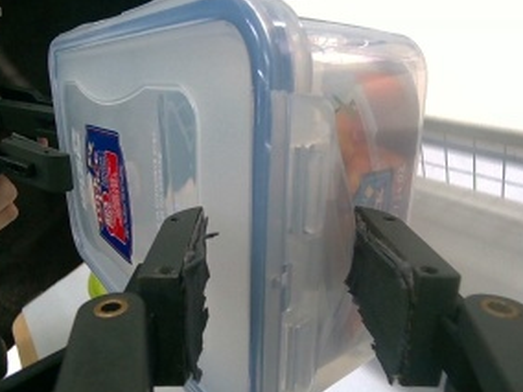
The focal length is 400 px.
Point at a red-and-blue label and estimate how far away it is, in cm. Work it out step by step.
Position in the image: (105, 151)
Endpoints: (100, 129), (118, 253)
Size in the image = sqrt((118 - 100)^2 + (253 - 129)^2) = 125 px
Physical size: about 6.6 cm
Distance = focal length * physical size / size in the image = 400 * 6.6 / 125 = 21.1 cm
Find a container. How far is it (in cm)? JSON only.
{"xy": [240, 109], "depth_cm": 9.2}
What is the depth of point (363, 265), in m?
0.09
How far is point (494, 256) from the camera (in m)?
0.31
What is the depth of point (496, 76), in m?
0.49
